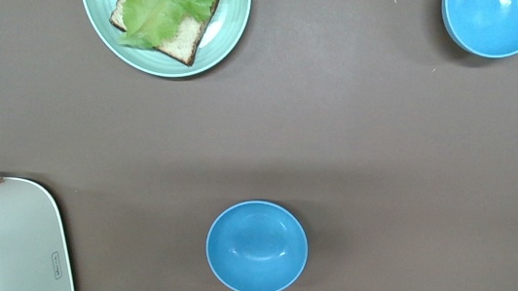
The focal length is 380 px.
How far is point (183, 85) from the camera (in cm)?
48.7
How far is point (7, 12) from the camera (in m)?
0.457
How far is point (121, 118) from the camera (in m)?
0.495
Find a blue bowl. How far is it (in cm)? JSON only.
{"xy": [256, 242], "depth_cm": 53.7}
